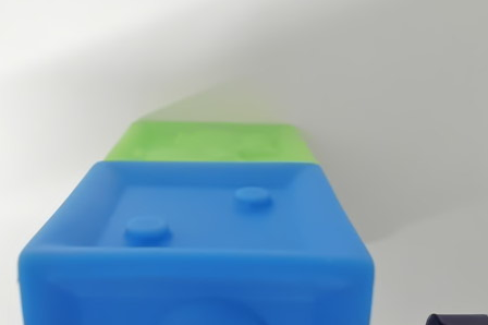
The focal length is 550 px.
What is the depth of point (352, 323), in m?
0.09
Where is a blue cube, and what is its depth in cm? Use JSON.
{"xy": [197, 293], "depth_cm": 8.6}
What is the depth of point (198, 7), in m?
0.17
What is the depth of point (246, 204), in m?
0.11
